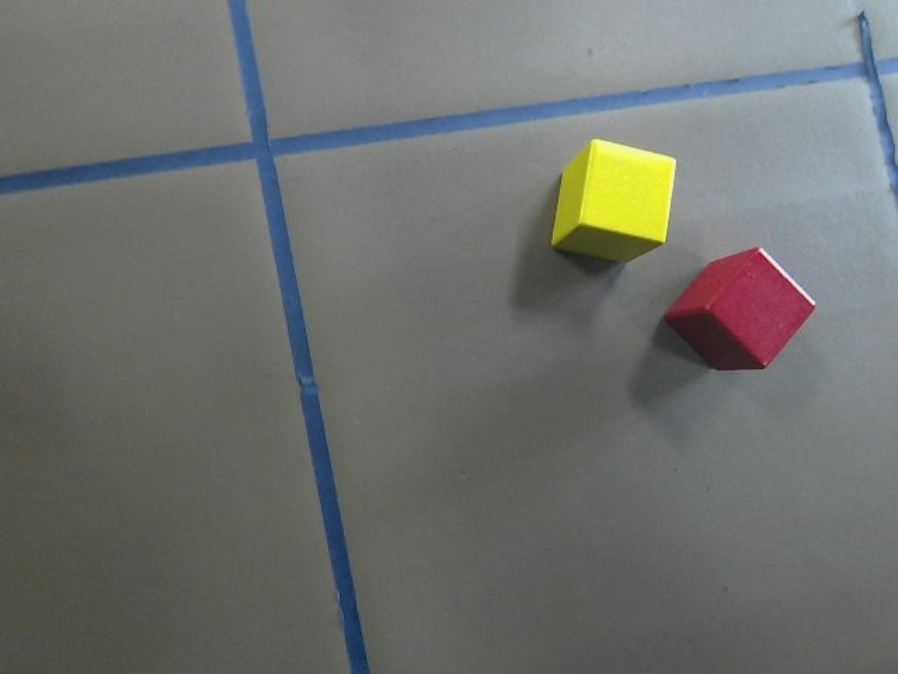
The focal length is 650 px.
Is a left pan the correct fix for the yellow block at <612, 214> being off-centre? no
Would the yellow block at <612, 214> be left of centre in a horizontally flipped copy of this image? yes
